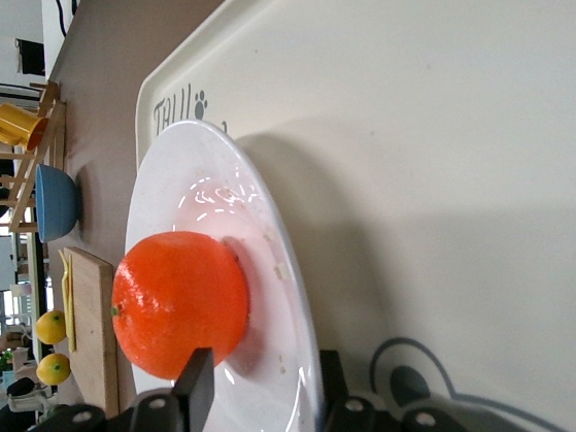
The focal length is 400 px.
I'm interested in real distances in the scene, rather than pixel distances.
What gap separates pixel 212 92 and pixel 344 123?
121 mm

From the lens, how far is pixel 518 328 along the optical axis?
0.103 metres

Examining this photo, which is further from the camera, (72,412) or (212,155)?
(212,155)

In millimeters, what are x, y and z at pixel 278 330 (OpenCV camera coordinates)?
(-4, 54, 185)

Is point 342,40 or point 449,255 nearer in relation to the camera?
point 449,255

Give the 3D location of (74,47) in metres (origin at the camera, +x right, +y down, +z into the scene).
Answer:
(-0.350, -0.276, 0.663)

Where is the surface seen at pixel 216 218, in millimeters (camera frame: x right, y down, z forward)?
(-40, 1, 228)

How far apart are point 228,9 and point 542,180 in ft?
0.585

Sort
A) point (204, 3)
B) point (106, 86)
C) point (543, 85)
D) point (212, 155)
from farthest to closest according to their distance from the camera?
point (106, 86) > point (204, 3) > point (212, 155) > point (543, 85)

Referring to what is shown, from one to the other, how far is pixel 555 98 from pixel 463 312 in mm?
62

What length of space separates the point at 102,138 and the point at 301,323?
0.480m

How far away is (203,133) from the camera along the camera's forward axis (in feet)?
0.613

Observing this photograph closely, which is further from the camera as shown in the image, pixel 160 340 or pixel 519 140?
pixel 160 340

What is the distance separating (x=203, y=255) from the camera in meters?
0.194

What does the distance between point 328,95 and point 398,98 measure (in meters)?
0.036

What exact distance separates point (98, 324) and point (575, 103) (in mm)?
542

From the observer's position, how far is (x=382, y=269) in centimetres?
14.1

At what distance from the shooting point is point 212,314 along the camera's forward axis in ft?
0.608

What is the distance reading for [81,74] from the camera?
2.040 feet

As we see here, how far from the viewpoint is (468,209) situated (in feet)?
0.374

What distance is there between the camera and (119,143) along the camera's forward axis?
1.462 feet

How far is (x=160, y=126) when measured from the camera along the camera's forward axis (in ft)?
1.075

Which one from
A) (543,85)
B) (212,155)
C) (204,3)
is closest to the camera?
(543,85)
